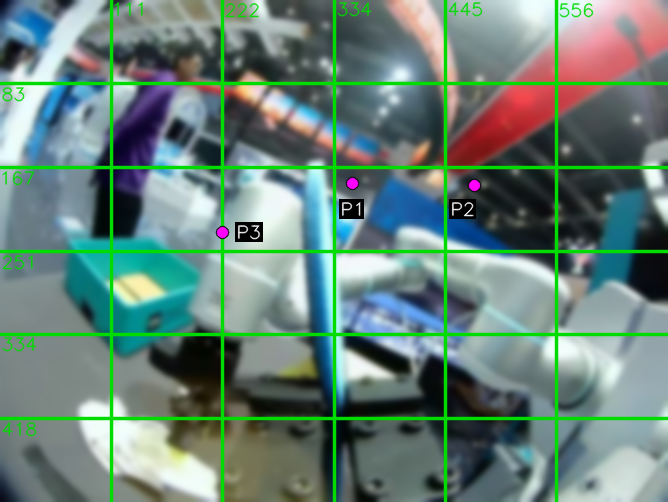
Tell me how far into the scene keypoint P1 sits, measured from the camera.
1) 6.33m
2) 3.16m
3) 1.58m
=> 1
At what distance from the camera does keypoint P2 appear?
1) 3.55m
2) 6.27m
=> 2
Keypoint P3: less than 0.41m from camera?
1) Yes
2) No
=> 1
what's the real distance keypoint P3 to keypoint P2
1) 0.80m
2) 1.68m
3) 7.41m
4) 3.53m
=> 3
